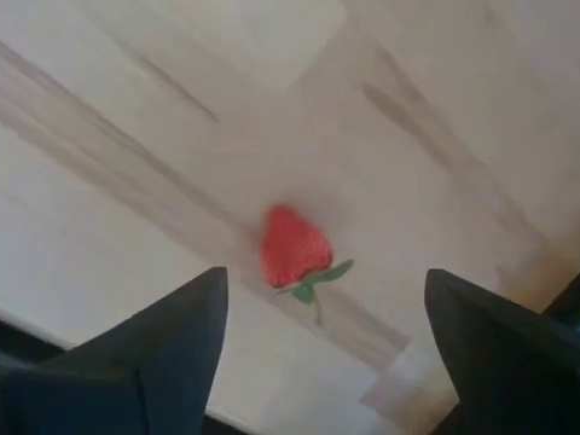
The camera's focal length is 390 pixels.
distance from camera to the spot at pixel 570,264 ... 9 inches.
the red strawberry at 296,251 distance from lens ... 6 inches.
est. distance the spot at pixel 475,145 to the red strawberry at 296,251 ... 4 inches.
